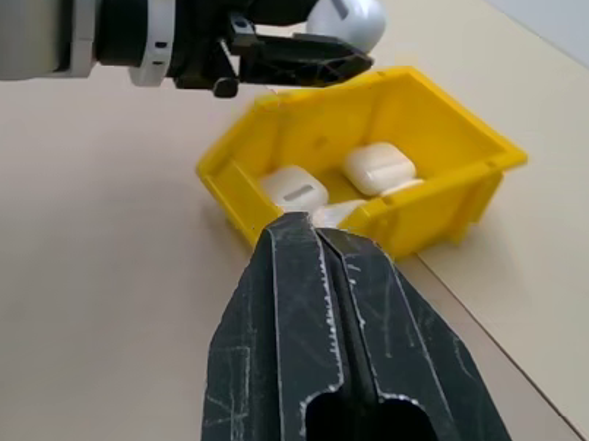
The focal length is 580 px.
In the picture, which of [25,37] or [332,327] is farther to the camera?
[25,37]

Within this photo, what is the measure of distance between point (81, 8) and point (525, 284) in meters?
0.31

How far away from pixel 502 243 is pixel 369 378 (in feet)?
1.22

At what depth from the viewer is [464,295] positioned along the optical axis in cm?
36.6

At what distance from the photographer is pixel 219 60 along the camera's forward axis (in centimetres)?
28.1

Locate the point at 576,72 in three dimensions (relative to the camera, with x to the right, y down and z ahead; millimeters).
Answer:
(311, -164, 641)

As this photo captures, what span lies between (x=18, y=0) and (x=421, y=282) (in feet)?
0.88

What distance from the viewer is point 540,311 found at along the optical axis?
1.211ft

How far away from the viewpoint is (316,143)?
1.250 feet

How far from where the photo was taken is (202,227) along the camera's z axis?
363mm

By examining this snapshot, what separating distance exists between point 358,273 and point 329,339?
0.01 m

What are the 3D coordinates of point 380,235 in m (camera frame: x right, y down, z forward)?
(0.048, 0.008, 0.324)

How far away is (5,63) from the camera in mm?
238

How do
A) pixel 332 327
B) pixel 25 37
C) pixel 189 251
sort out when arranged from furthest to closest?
pixel 189 251 > pixel 25 37 > pixel 332 327

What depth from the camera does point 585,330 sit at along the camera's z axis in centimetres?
36.6

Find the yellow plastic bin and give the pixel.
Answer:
(452, 170)

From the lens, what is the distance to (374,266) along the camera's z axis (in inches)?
2.97

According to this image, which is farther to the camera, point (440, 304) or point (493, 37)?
point (493, 37)
